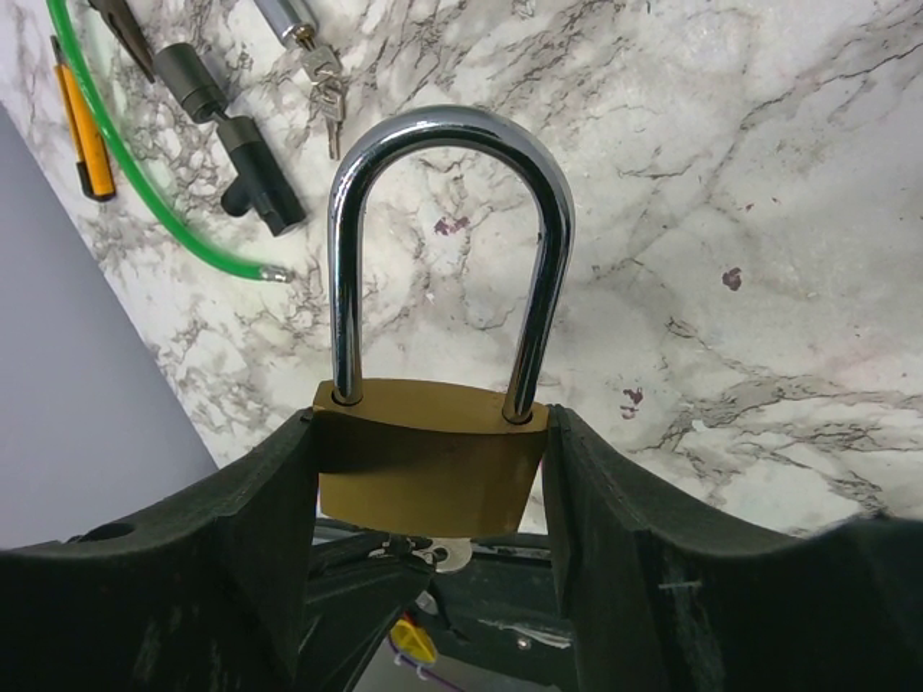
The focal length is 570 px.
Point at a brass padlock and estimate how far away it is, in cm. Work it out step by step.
Location: (427, 457)
Edges: (332, 312), (548, 330)
Apparent size = sqrt((548 - 332)**2 + (330 - 312)**2) = 217 px
Physical size ~ 4.7 cm
Distance = focal length * physical size / apparent size = 570 * 4.7 / 217 = 12.3 cm
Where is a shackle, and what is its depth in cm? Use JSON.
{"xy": [434, 126], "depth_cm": 9.8}
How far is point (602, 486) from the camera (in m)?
0.092
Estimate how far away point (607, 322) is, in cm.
27.5
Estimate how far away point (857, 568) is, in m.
0.034
